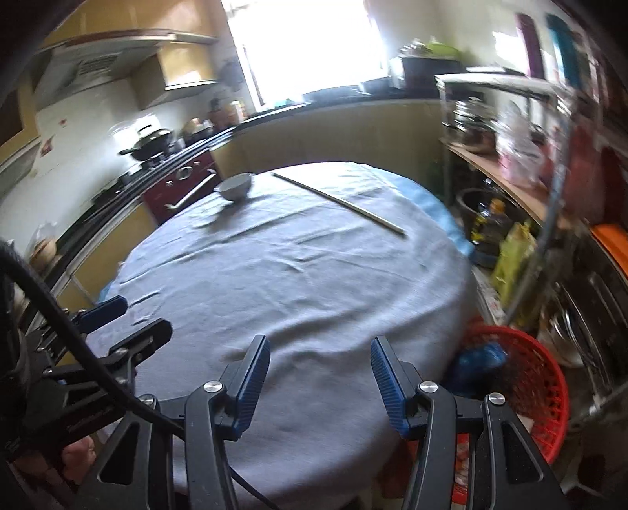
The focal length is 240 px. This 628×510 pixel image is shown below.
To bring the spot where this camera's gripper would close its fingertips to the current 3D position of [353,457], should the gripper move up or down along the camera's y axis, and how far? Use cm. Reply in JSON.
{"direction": "down", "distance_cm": 12.0}

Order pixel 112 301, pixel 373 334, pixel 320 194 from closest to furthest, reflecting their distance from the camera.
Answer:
pixel 112 301, pixel 373 334, pixel 320 194

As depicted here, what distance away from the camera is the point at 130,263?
562 mm

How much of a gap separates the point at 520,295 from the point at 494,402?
1.927ft

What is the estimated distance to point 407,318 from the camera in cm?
25.0

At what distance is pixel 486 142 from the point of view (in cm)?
59.7

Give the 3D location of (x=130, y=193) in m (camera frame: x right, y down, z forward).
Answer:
(-0.702, -0.313, 0.666)

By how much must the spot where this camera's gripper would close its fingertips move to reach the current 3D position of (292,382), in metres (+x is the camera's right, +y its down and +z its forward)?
(-0.027, 0.073, 0.105)

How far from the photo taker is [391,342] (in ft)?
0.77

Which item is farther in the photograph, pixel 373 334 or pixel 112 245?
pixel 112 245

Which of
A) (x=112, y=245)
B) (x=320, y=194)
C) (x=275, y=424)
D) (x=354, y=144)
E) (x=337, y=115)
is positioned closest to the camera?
(x=275, y=424)

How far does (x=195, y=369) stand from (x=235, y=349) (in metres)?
0.06

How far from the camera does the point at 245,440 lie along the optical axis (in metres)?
0.19

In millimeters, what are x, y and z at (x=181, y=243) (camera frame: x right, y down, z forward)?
(-348, -86, 545)

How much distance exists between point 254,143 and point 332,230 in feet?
4.57

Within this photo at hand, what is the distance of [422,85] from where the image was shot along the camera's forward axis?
111.4 cm

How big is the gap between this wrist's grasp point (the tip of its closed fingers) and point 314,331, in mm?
148

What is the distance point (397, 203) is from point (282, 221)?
0.23m

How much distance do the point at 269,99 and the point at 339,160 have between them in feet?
3.40

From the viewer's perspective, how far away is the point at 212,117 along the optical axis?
1.60 m

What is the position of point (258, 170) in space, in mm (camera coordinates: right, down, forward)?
(-419, -754, 1568)

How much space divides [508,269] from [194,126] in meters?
2.15

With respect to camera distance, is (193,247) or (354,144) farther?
(354,144)

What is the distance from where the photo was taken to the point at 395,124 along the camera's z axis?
1227 millimetres

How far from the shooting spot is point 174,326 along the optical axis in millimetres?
334

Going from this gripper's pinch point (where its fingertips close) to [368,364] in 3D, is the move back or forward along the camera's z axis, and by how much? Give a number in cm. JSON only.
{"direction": "forward", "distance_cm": 9.7}
